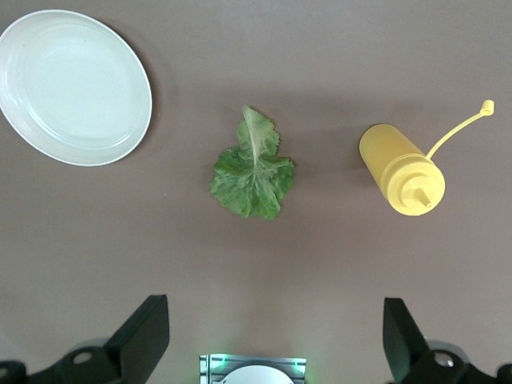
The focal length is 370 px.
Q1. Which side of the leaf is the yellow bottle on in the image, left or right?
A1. Right.

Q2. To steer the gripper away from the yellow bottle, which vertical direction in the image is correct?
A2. Down.

